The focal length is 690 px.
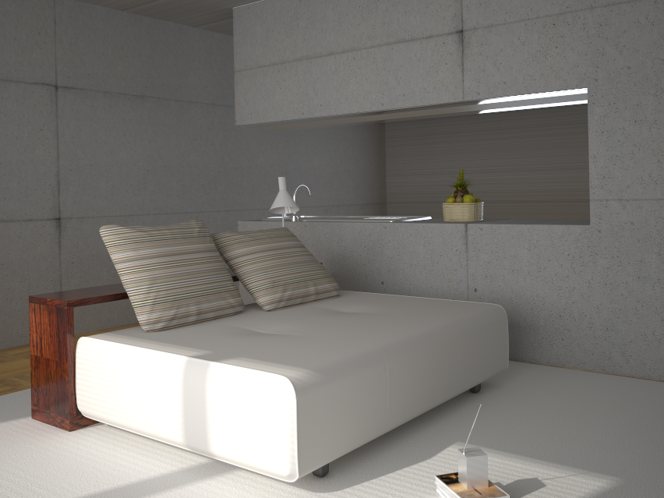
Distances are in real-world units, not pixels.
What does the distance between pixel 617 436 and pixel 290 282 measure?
2.15 meters

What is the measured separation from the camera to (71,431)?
3.86 metres

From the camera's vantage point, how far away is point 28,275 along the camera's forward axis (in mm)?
6112

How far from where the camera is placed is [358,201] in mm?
10047

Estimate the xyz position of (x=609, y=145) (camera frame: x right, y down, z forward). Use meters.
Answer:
(1.88, -0.70, 4.65)

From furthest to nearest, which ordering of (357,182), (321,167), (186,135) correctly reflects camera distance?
(357,182)
(321,167)
(186,135)

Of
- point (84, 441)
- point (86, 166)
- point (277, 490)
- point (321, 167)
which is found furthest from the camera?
point (321, 167)

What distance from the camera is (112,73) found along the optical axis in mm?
6677

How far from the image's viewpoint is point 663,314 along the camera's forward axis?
455 centimetres

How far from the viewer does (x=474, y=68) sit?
5.20 metres

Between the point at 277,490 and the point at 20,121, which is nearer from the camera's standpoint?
the point at 277,490

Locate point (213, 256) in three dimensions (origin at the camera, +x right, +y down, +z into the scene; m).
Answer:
(-0.75, 0.05, 4.38)

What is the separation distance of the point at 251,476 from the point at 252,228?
3.79m

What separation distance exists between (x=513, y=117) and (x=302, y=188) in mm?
3035

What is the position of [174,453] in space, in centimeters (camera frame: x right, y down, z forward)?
(-79, 101, 351)

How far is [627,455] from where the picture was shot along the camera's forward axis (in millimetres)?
3369

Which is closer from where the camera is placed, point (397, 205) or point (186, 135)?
point (186, 135)

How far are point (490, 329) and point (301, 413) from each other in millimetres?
1819

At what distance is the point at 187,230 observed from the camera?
14.3 feet

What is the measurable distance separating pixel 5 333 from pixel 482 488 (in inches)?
183

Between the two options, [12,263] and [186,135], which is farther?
[186,135]

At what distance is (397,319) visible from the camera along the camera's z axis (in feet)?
13.6

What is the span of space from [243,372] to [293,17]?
4.17m
